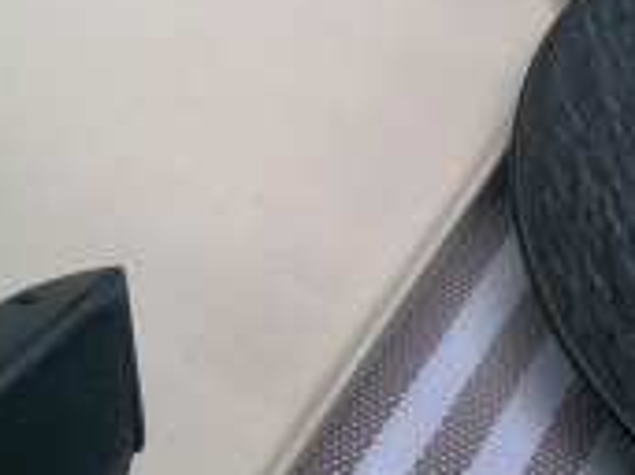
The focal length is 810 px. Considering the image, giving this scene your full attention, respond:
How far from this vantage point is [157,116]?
0.254 meters

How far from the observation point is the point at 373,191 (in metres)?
0.229

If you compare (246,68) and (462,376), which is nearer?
(462,376)

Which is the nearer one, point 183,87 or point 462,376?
point 462,376

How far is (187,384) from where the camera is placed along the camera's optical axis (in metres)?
0.210

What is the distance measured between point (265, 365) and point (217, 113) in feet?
0.273

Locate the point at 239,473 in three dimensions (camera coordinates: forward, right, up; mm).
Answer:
(196, -18, -56)

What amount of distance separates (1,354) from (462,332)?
0.142 m

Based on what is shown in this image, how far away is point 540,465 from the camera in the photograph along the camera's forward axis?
0.603ft

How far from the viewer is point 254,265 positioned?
224mm

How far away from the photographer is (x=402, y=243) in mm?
219

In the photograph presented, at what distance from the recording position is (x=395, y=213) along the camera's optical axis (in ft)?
0.735

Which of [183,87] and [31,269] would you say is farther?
[183,87]

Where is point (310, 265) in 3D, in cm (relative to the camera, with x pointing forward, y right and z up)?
(22.1, -0.1, -0.7)

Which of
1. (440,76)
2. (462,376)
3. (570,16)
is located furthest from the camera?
(440,76)

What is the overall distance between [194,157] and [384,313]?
0.076 metres

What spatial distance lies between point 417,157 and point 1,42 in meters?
0.141

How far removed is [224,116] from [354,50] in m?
0.045

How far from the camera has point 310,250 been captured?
0.223 m

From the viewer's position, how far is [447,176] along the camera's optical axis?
227 mm

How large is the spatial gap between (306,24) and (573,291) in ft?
0.429

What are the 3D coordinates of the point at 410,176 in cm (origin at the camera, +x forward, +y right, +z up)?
(22.9, 2.7, 1.7)

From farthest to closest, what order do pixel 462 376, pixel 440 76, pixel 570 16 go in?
pixel 440 76, pixel 570 16, pixel 462 376
